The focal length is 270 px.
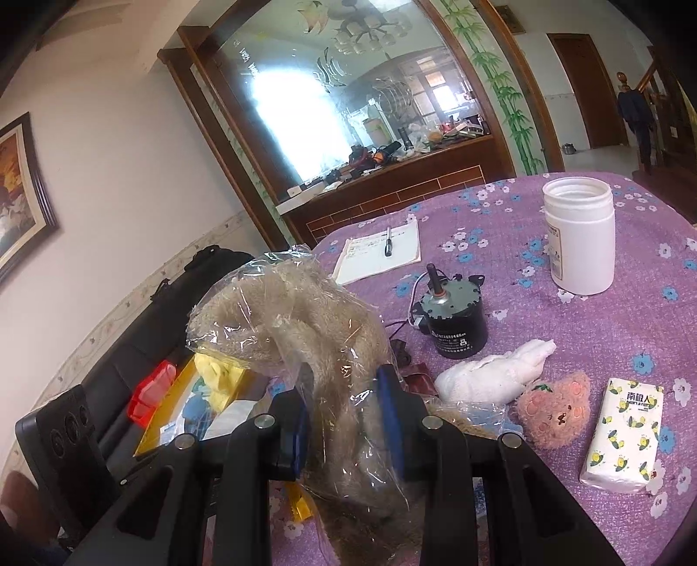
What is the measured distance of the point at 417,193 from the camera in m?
1.101

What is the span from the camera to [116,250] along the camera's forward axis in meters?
1.066

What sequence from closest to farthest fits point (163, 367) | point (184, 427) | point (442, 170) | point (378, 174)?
point (184, 427) → point (163, 367) → point (442, 170) → point (378, 174)

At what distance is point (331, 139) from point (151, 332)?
4.525ft

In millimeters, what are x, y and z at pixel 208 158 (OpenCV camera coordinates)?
(-987, -1028, 1560)

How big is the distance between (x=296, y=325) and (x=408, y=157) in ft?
3.806

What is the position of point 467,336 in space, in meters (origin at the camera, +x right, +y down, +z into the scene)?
(0.110, 0.033, 0.220)

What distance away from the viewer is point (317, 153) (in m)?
1.398

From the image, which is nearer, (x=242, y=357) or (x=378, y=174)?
(x=242, y=357)

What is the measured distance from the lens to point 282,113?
49.91 inches

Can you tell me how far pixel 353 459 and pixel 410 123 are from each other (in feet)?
4.486

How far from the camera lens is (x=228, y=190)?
5.632 ft

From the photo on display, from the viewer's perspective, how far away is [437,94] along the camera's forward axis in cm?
91.4

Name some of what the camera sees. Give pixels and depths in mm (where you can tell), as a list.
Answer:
- black motor [455,322]: 215 mm
- clear-bagged beige fluffy cloth [323,331]
- tissue pack [623,436]

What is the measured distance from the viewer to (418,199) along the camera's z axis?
1.117m

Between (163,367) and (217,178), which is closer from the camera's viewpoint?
(163,367)

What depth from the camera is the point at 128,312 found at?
1.097 m
